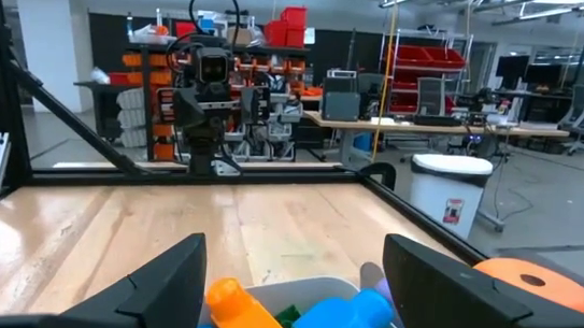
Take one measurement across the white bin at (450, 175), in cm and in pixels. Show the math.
Physical size: about 41.7 cm
Edges: (413, 176), (480, 201)
Size in pixels = sqrt((480 - 413)^2 + (201 - 176)^2) = 72 px
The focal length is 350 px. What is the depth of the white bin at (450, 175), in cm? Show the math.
Depth = focal length * physical size / size in pixels = 350 * 41.7 / 72 = 202.7 cm
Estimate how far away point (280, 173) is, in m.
0.773
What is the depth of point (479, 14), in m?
4.802
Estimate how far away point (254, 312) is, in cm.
22.4
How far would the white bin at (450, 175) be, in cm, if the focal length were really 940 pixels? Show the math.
Depth = focal length * physical size / size in pixels = 940 * 41.7 / 72 = 544.4 cm
